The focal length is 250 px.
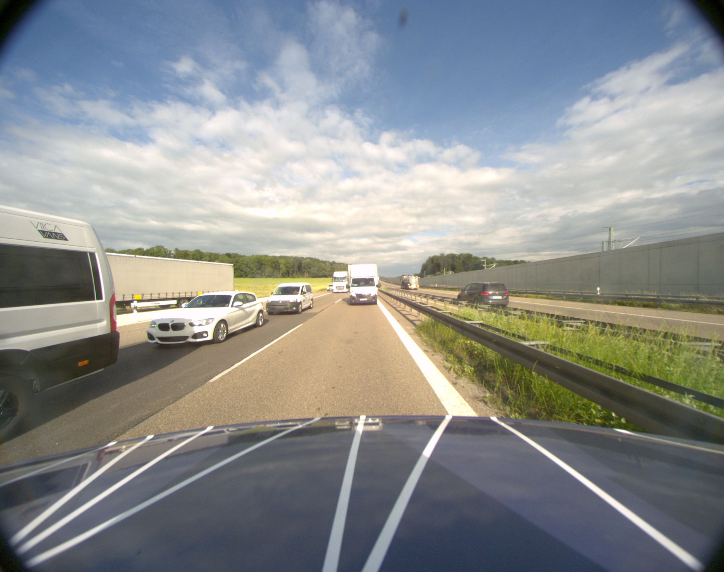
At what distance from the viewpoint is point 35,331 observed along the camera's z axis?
113 inches

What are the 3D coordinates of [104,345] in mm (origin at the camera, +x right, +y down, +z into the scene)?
(-3630, 798, 3560)

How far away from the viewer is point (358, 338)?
7.75 metres

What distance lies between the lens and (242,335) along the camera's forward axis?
29.2 ft

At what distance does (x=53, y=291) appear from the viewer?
3.05m

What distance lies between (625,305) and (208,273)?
34.8 metres

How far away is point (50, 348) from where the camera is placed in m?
3.01

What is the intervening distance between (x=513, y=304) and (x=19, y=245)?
14158 mm

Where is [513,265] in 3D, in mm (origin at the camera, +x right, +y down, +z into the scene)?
(25026, -3841, 42353)

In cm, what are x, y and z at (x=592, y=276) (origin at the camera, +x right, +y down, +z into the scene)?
(2515, -138, 2798)

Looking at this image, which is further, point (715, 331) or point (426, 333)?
point (715, 331)

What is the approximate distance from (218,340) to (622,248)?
1351 inches

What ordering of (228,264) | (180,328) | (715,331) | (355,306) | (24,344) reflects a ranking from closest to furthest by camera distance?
(24,344)
(180,328)
(715,331)
(355,306)
(228,264)

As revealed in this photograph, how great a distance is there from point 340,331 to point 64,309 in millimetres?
6766

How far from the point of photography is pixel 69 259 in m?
3.27

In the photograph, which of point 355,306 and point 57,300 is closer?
point 57,300

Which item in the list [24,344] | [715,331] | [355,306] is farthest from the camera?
[355,306]

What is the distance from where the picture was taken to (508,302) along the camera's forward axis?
1213 cm

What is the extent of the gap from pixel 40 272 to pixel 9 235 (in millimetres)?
455

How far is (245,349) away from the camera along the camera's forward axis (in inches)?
269

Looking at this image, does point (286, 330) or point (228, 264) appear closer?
point (286, 330)

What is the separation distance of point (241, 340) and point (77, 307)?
4979mm

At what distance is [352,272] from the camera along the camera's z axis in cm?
1946
